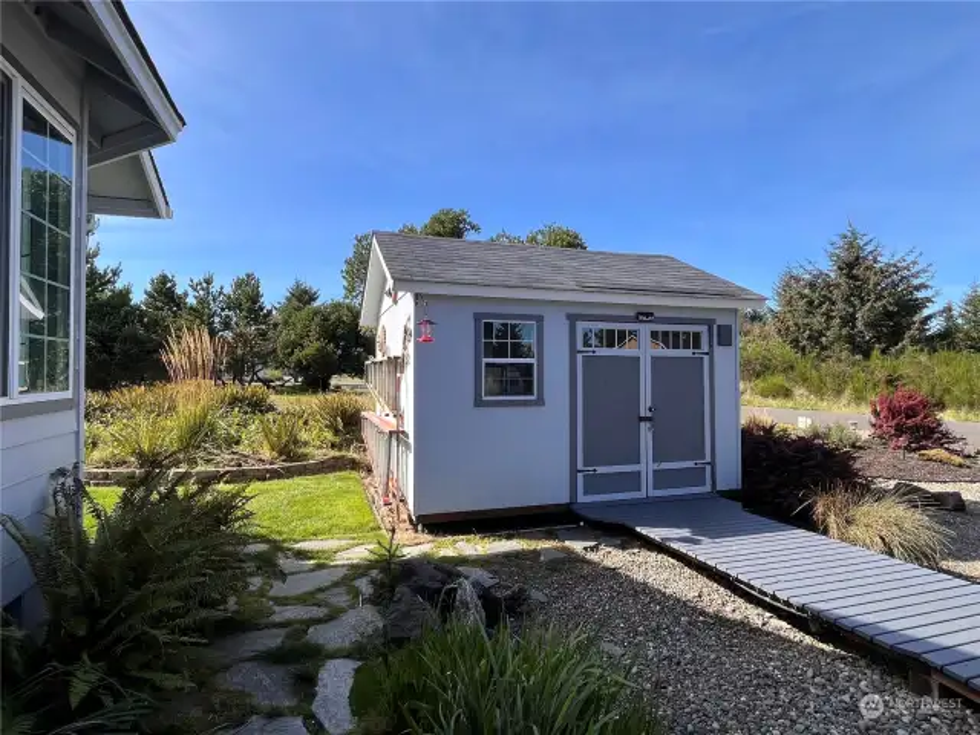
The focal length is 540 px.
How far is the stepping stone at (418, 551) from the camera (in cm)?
539.8
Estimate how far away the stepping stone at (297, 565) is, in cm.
481.6
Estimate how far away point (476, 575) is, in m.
3.832
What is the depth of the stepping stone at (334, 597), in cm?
402.7
